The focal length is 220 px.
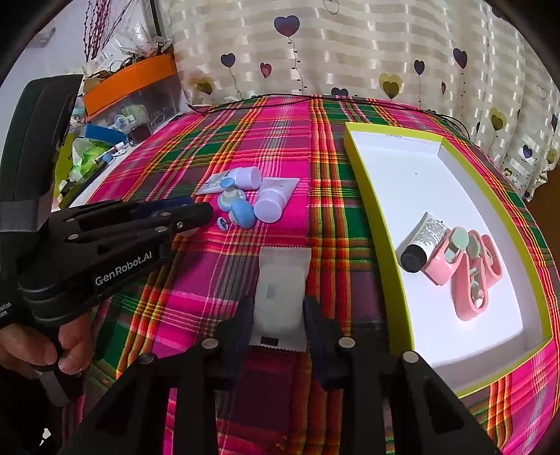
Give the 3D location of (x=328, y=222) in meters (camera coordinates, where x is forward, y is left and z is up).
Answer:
(0.171, -0.041, 0.019)

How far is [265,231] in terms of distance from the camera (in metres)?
0.173

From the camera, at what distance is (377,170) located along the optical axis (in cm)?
20.6

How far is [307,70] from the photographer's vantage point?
1.339 ft

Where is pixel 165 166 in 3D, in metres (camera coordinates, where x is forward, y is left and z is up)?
(0.283, 0.174, 0.123)

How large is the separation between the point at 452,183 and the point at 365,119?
0.686 feet

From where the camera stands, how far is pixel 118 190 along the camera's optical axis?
27.2 centimetres

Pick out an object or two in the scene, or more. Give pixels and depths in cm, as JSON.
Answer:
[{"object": "flat white sachet", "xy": [281, 286], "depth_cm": 13.1}, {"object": "black-capped tube", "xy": [421, 241], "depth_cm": 12.6}, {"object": "yellow-rimmed box", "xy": [371, 216], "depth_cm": 15.5}]

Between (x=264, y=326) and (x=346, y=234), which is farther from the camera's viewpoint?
(x=346, y=234)

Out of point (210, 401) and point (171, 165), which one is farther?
point (171, 165)

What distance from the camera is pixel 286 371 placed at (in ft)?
0.353

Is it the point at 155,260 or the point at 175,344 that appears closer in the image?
the point at 155,260

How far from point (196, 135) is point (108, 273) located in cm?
36.1

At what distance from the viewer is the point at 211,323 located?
0.131m

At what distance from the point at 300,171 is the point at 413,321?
181 mm

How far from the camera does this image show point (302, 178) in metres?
0.213

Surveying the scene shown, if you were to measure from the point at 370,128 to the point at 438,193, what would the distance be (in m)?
0.115

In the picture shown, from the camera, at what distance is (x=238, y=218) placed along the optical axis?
163 mm
